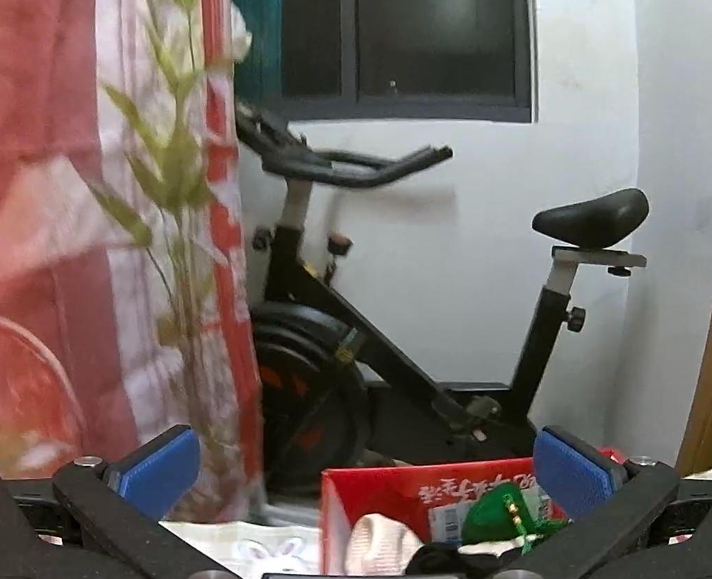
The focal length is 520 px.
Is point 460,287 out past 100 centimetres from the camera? yes
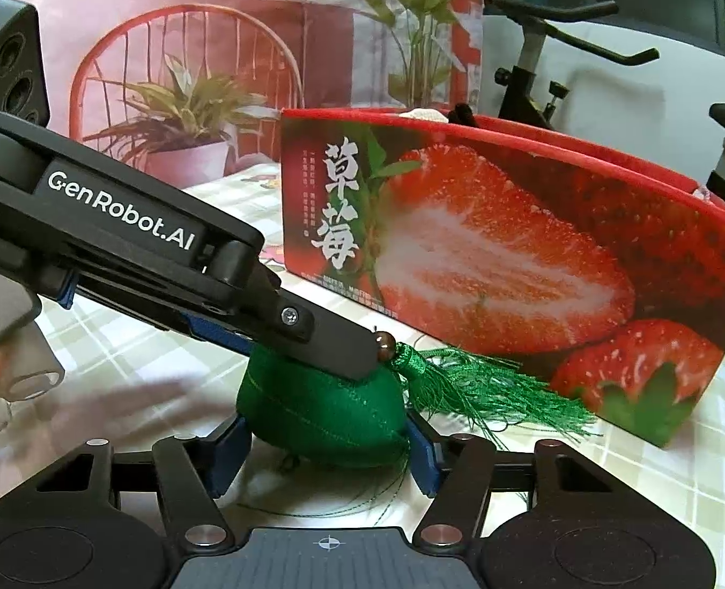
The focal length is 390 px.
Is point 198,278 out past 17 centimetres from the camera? no
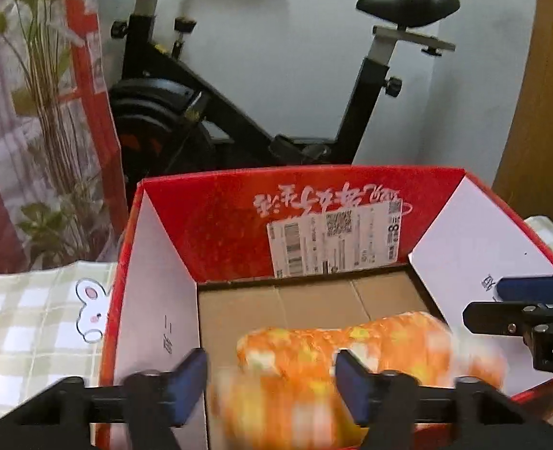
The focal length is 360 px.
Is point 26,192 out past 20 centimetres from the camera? yes
